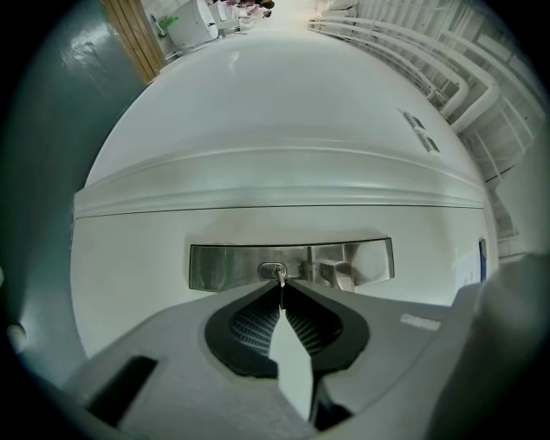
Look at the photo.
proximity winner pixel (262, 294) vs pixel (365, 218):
Pixel (262, 294)
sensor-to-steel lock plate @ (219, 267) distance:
16 cm
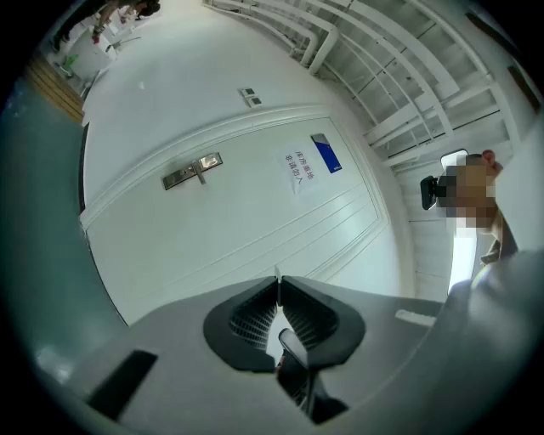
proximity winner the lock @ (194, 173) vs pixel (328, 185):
The lock @ (194, 173)
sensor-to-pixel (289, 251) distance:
68 cm
